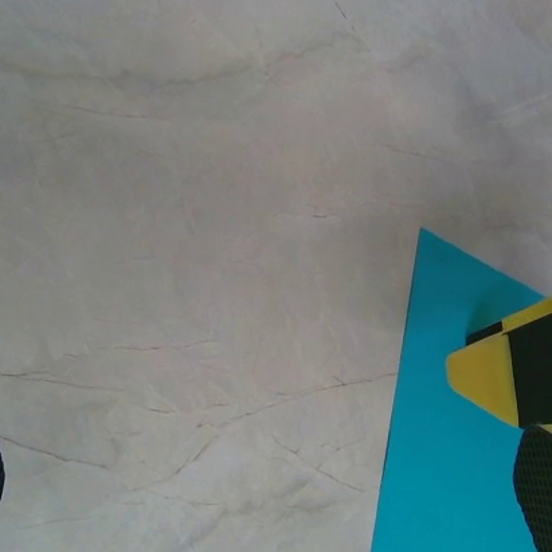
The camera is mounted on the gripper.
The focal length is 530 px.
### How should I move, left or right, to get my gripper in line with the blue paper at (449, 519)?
Right

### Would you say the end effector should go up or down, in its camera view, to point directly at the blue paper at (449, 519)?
Down

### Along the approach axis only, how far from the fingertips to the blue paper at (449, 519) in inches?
4.7 inches

